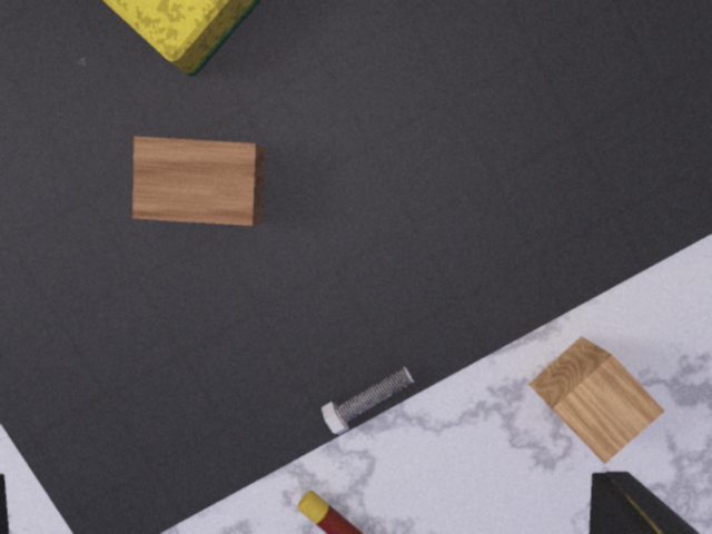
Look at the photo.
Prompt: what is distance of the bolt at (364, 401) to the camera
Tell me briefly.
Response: It's about 256 millimeters away.

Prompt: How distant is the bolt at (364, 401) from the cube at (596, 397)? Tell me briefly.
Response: That's roughly 94 millimeters.

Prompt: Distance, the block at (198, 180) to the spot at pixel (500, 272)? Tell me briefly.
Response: Best guess: 132 millimeters.

